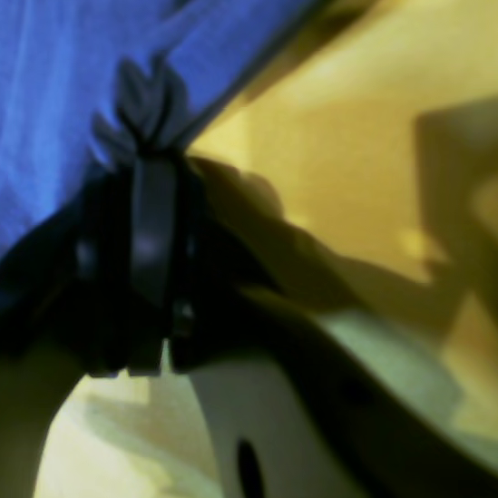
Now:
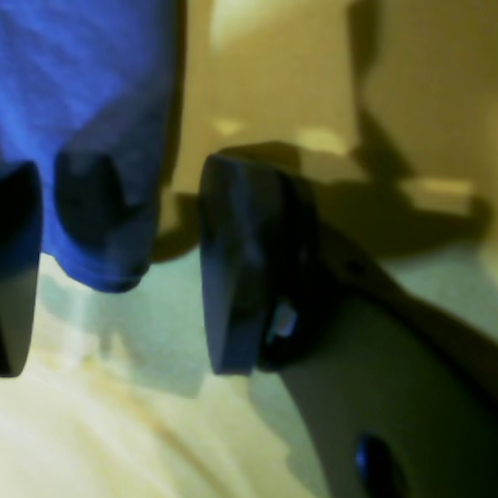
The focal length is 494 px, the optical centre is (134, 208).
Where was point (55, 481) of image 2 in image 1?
out of view
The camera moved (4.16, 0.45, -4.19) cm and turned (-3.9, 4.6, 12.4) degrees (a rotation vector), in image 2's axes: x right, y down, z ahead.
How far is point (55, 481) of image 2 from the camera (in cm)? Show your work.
Match in image 1: out of view, so can't triangulate
Estimated depth ~ 19.0 cm
